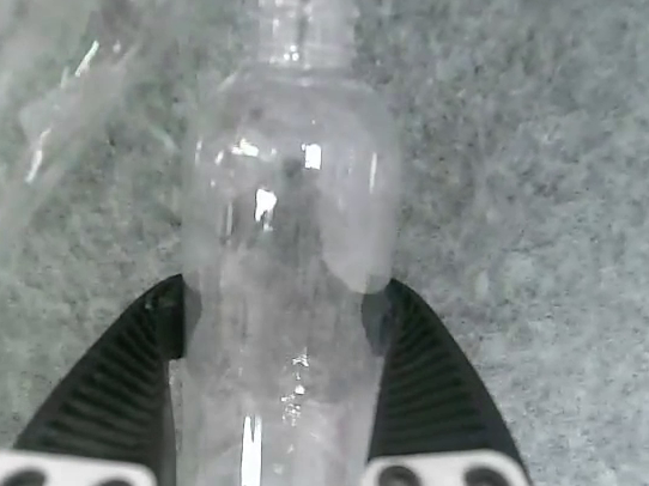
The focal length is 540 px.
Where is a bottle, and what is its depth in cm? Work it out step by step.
Location: (289, 223)
Edge pixels: (184, 234), (395, 237)
Apparent size = sqrt((395 - 184)^2 + (237 - 234)^2) = 211 px
Actual size ≈ 5.0 cm
Distance from the camera = focal length * actual size / apparent size = 540 * 5.0 / 211 = 12.8 cm
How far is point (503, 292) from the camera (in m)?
0.141
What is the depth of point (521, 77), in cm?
12.3
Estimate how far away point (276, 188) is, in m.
0.118
